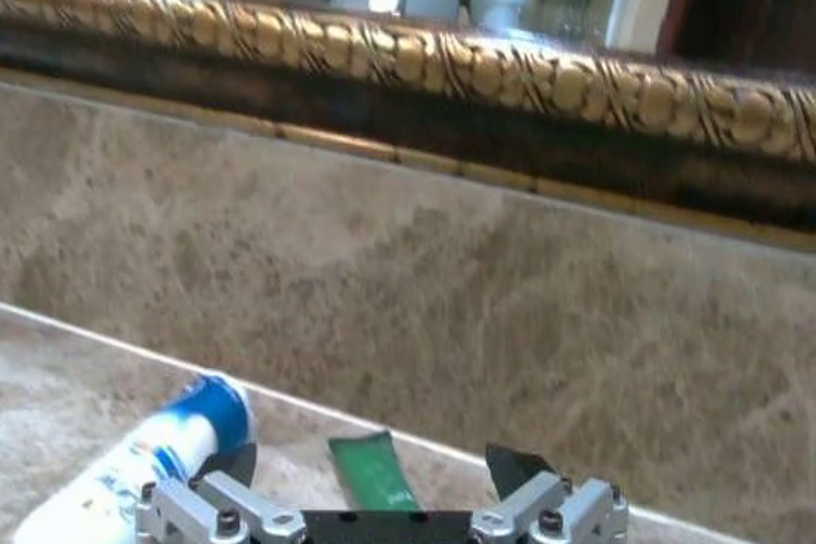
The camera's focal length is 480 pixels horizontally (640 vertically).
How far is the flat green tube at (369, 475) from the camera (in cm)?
24.4
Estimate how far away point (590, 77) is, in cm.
22.8
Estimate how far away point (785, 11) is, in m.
0.968
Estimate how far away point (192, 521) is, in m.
0.128
